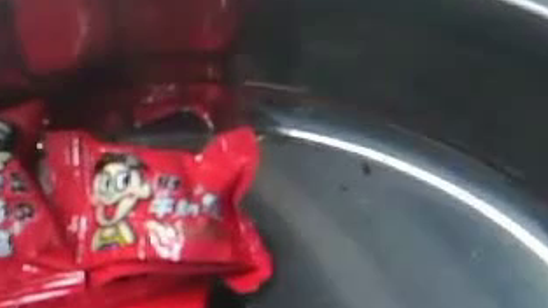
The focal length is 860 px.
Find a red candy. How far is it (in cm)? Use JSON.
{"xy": [144, 210], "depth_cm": 13.2}
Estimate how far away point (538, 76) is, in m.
0.120
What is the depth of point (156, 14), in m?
0.125
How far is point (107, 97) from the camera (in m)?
0.141
